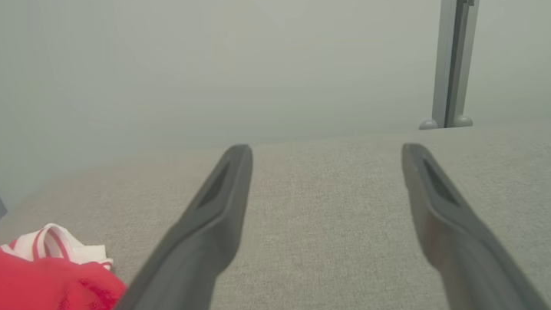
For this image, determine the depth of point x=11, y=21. 685 mm
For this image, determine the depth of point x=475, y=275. 63 mm
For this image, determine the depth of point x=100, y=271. 271 mm
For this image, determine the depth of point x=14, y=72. 732 mm
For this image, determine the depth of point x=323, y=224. 321 mm
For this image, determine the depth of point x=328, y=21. 658 mm
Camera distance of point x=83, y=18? 677 mm
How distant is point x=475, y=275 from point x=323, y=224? 260 mm
